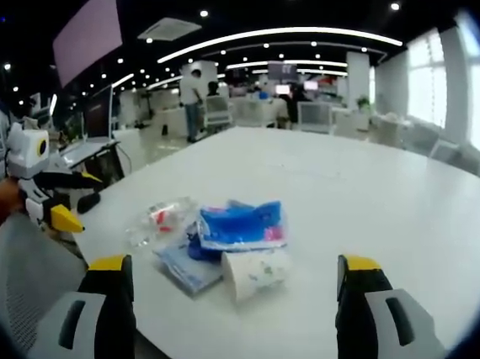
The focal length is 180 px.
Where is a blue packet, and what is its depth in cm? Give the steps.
Position in the image: (240, 224)
Opposite edges: (197, 226), (283, 226)
Apparent size = 283 − 197 = 86 px
Real size ≈ 13.9 cm
Distance = focal length × real size ÷ apparent size = 180 × 13.9 ÷ 86 = 29.1 cm
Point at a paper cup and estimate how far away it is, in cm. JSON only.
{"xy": [254, 272], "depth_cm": 19.0}
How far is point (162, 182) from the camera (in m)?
0.550
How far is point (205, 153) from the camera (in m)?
0.775
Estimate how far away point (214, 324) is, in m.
0.173
